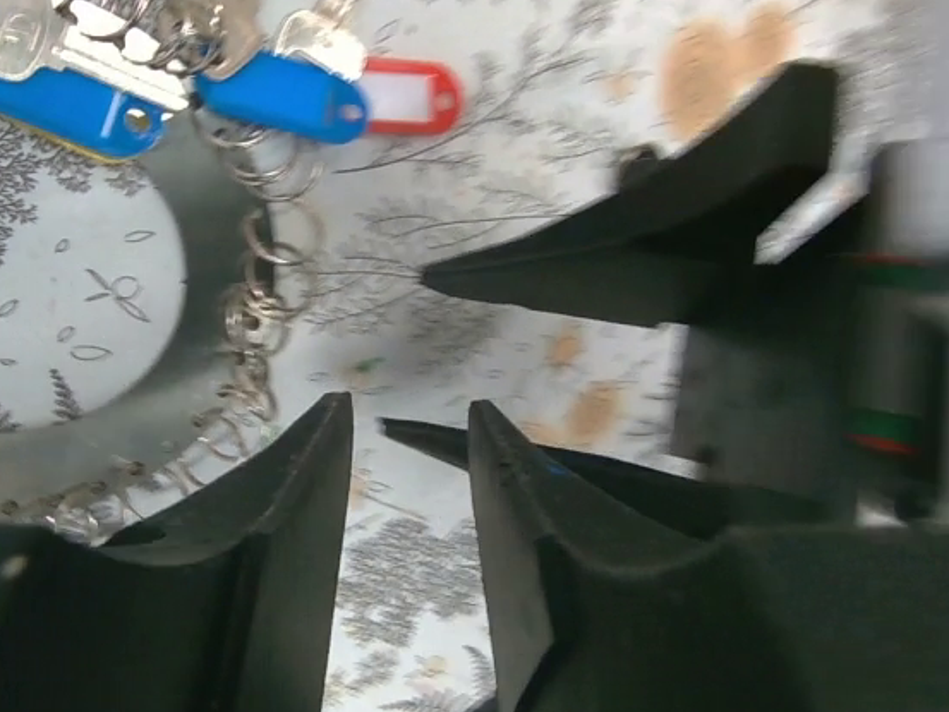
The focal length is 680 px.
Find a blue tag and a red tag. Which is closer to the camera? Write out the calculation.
Blue tag: at (280, 93), depth ≈ 18.3 cm
Red tag: at (414, 96), depth ≈ 21.3 cm
Depths: 18.3 < 21.3
Closer to the camera: blue tag
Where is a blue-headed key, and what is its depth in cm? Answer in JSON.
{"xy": [12, 57], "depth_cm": 15.4}
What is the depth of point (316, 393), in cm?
22.5
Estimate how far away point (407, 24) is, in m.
0.206
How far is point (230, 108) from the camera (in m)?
0.181
